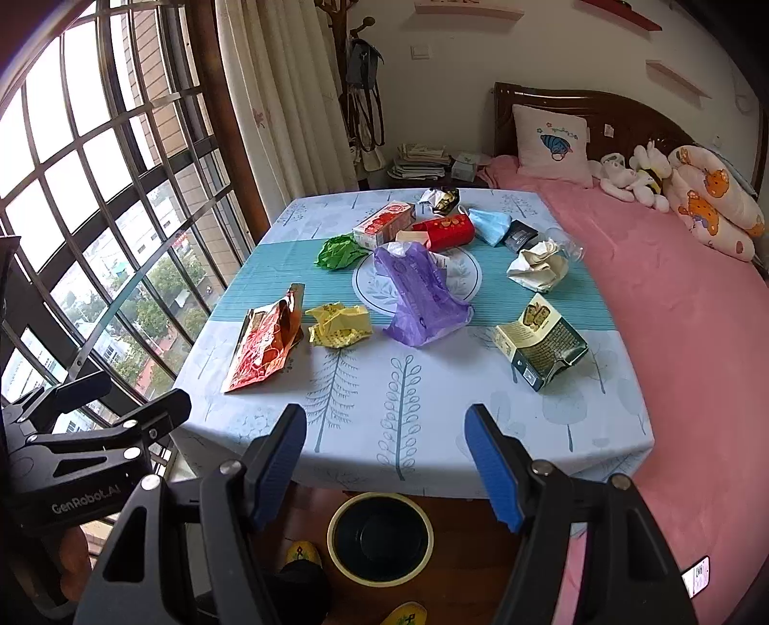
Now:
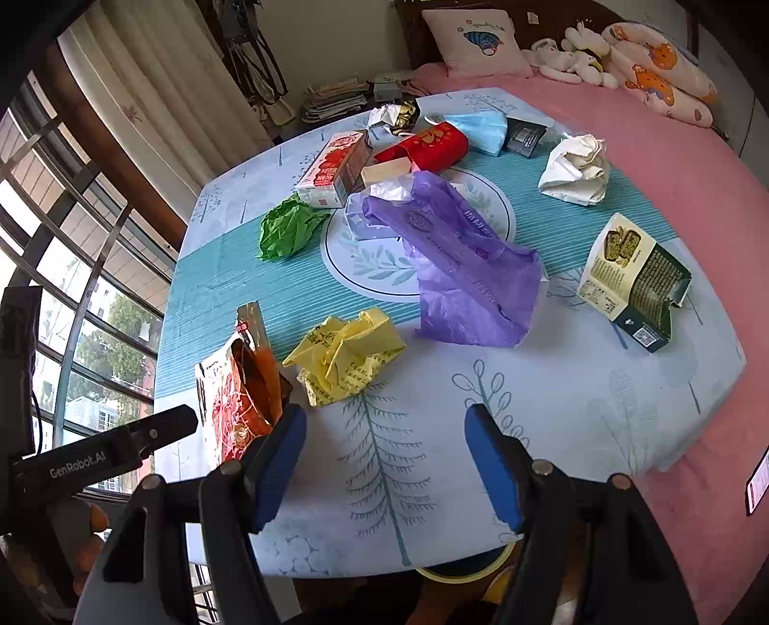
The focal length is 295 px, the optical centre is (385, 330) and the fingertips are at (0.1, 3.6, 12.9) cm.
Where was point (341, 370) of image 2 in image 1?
[332, 329]
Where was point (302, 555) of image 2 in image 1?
[258, 427]
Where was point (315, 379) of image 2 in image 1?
[317, 329]
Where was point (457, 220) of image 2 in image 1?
[429, 275]
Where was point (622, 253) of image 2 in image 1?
[535, 321]
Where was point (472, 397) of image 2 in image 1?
[397, 372]
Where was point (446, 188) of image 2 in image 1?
[426, 255]
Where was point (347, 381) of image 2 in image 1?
[334, 339]
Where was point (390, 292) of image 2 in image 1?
[380, 307]
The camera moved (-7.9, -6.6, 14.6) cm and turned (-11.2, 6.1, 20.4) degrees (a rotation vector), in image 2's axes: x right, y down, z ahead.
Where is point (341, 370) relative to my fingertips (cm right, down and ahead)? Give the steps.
In image 1: (332, 329)
Lens distortion: small
With the camera's turn undone = (332, 329) rotated by (11.2, -6.1, -20.4) degrees = (291, 296)
Parallax in y = 296 - 370 = -74 px
Pixels from centre = 296 - 330 = -34 px
Depth = (focal length * move down - pixels from centre * move ahead) / parallax = (295 * (-6.6) - (-34) * 14.6) / (-74) = (-1947 - (-496.4)) / (-74) = -1450.6 / (-74) = 19.6 cm
Right of the camera = (x - centre x) * depth / focal length = (341 - 385) * 19.6 / 295 = -2.9 cm
Down from the camera = (y - centre y) * depth / focal length = (370 - 330) * 19.6 / 295 = 2.7 cm
From the fingertips = (right, down, depth) - fingertips = (-2.9, 2.7, 19.6) - (0.1, 3.6, 12.9) = (-3.0, -0.9, 6.7) cm
Between the fingers? no
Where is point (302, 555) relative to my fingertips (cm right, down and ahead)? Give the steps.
In image 1: (258, 427)
Lens distortion: too large to triangulate
Depth by eye ≈ 17.0 cm
Right of the camera ≈ -6.4 cm
Down from the camera ≈ 17.1 cm
From the fingertips = (right, down, depth) - fingertips = (-6.4, 17.1, 17.0) - (0.1, 3.6, 12.9) = (-6.5, 13.5, 4.1) cm
Between the fingers? no
